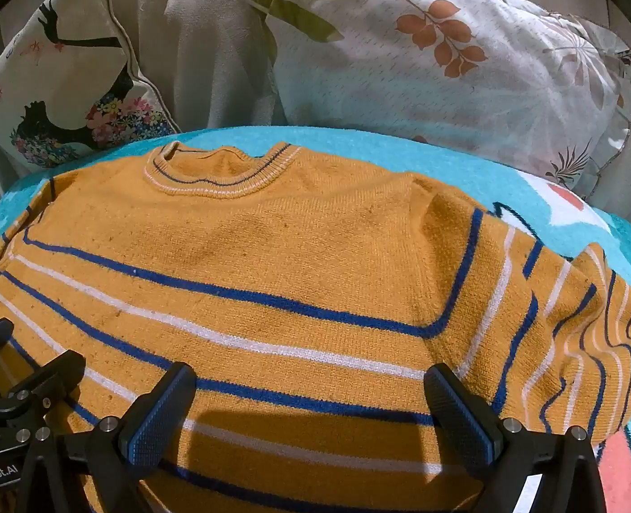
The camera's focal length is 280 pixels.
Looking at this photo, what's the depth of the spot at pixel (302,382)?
approximately 100 mm
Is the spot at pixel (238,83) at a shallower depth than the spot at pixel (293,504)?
no
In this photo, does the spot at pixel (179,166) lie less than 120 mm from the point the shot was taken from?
no
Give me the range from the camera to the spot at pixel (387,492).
approximately 72 mm
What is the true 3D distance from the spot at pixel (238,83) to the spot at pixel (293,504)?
approximately 380 mm
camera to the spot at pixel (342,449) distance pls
approximately 84 mm
